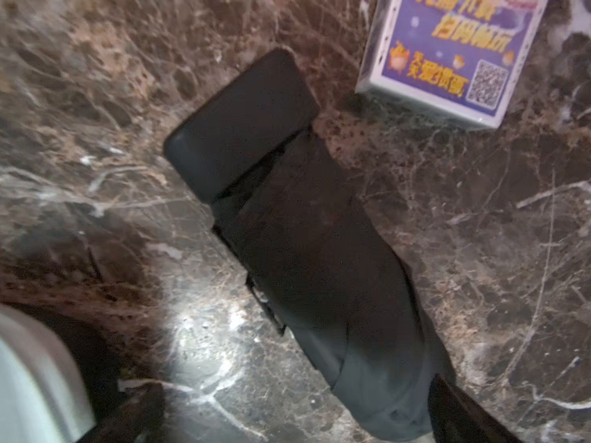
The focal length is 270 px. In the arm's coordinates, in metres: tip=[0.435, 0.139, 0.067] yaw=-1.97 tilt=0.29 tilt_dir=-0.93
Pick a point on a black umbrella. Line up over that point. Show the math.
Black umbrella: at (318, 262)
Where the gripper would land: (289, 330)
Offset right in the picture ≈ 0.005 m
Offset up in the picture ≈ 0.044 m
Picture right, in the arm's axes = (cos(yaw), sin(yaw)) = (cos(-1.97), sin(-1.97)) = (-0.389, -0.921)
Picture up, in the arm's axes = (-sin(yaw), cos(yaw)) = (0.921, -0.389)
Move = offset right * picture right + offset up * picture up = 0.005 * (-0.389, -0.921) + 0.044 * (0.921, -0.389) = (0.039, -0.022) m
New position = tip + move = (0.435, 0.139) + (0.039, -0.022) = (0.474, 0.117) m
Distance to move = sqrt(0.039^2 + (-0.022)^2) = 0.045 m
Lined up before moving (within 0.02 m)? 0.045 >= 0.02, so no
